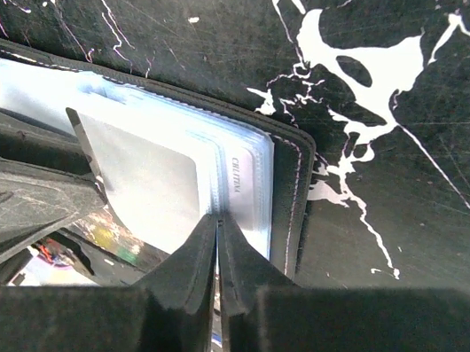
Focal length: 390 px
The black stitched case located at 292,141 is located 0.05 meters from the end effector's fingertips.
